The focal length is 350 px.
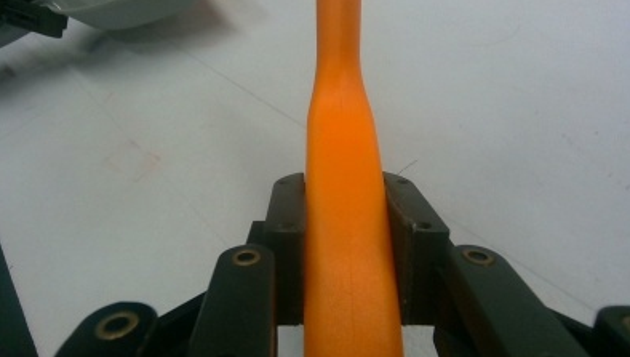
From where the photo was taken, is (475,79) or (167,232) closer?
(167,232)

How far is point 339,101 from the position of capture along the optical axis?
0.117m

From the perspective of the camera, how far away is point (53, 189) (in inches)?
9.84

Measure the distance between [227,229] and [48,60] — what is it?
1.065ft

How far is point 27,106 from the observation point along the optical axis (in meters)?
0.321

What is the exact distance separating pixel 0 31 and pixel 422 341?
417 mm

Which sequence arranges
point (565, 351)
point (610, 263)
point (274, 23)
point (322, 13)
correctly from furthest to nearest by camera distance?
point (274, 23) > point (610, 263) > point (322, 13) > point (565, 351)

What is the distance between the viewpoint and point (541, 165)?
0.196 meters

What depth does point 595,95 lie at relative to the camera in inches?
8.57

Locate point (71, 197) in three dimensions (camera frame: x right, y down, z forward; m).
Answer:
(-0.173, 0.014, 0.243)

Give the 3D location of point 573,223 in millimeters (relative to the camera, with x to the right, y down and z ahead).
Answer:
(129, 22, 174)

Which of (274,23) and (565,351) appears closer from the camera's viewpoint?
(565,351)

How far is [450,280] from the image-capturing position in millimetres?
70

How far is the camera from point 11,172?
0.885 ft

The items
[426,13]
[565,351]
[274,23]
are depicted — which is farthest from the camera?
[274,23]

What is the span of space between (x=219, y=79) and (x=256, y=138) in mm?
84

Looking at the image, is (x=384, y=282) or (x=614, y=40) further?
(x=614, y=40)

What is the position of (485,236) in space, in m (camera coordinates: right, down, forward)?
(0.087, 0.029, 0.177)

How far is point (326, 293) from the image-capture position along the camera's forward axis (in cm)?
7.7

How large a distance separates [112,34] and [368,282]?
16.52 inches

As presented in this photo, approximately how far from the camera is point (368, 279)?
79mm

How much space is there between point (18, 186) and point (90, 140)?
0.060m

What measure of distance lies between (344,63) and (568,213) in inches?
5.59
